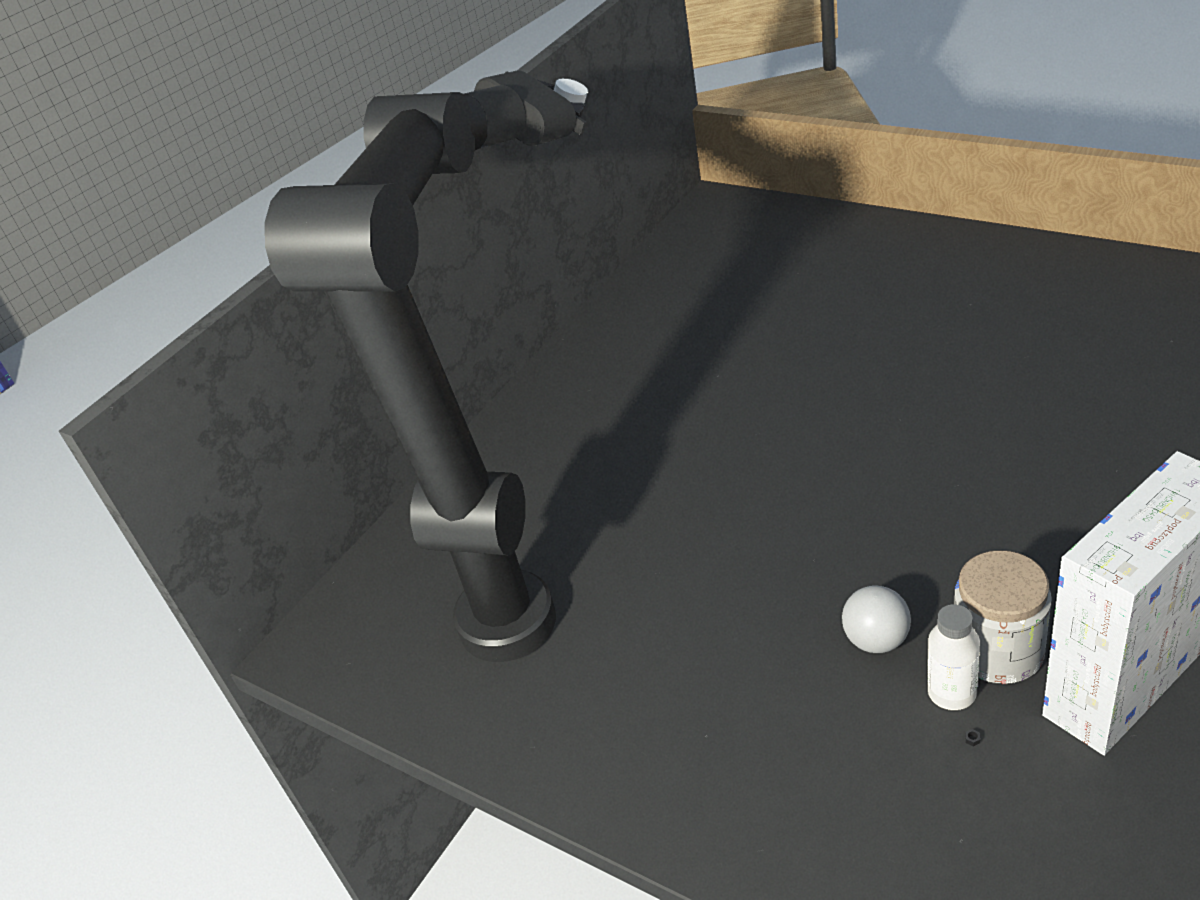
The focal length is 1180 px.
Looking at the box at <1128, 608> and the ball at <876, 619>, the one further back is the ball.
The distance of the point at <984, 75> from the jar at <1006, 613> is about 267.2 centimetres.
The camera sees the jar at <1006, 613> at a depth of 106.5 centimetres.
